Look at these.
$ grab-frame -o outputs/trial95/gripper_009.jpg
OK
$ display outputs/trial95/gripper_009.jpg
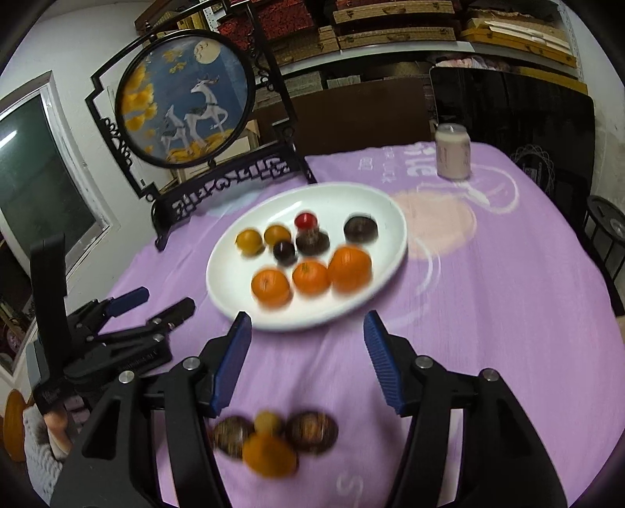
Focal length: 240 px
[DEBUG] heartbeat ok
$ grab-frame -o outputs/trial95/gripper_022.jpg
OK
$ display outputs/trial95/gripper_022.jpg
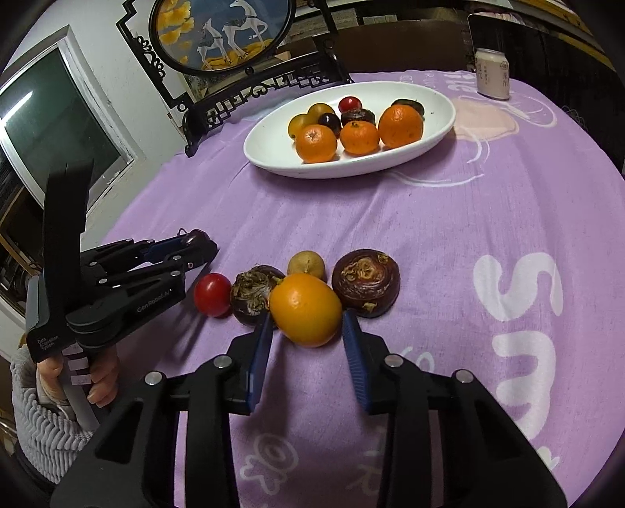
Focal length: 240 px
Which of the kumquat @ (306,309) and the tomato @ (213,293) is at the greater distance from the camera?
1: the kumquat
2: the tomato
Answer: 2
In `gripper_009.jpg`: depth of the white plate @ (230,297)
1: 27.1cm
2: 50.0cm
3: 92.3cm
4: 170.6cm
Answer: 1
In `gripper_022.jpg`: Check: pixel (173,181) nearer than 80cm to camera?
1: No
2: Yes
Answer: 2
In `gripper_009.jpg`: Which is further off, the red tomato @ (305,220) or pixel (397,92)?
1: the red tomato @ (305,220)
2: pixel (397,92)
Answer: 2
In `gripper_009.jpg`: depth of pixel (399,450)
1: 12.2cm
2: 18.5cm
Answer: 1
